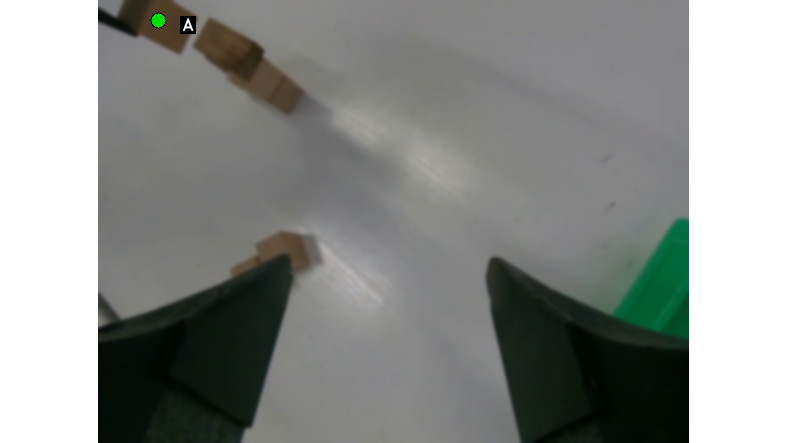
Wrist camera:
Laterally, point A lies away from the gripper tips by 6 inches to the left.
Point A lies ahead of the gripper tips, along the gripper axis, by 7 inches.
